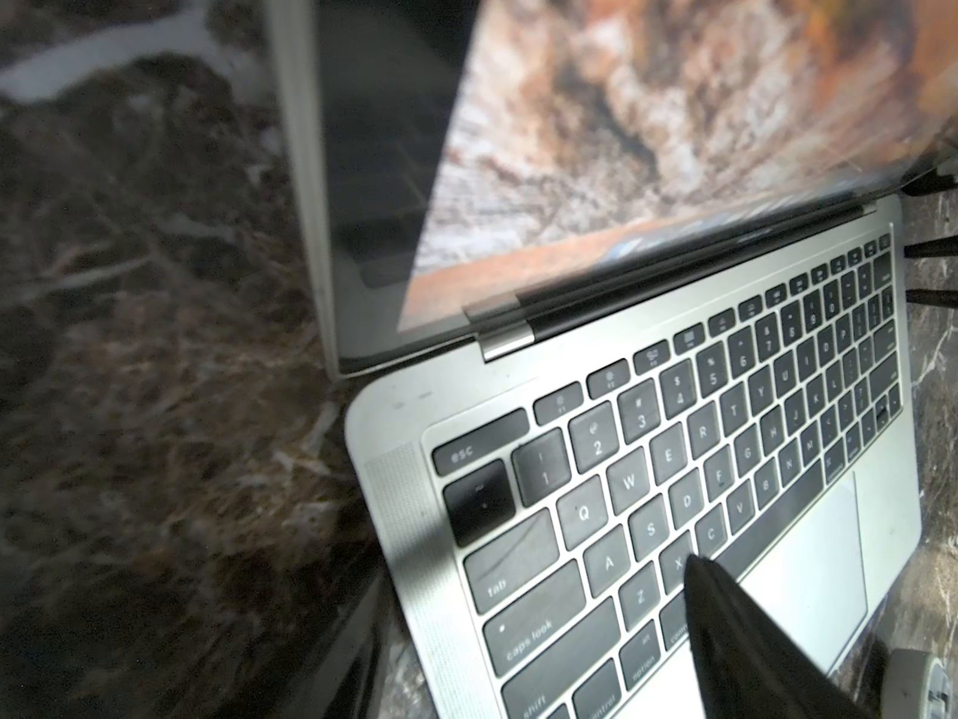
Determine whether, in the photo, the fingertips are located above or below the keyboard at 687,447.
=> The fingertips appear below the keyboard at 687,447 in the photo.
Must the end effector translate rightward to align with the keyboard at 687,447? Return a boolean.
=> true
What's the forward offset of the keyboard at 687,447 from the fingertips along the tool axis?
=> 5.0cm from the fingertips.
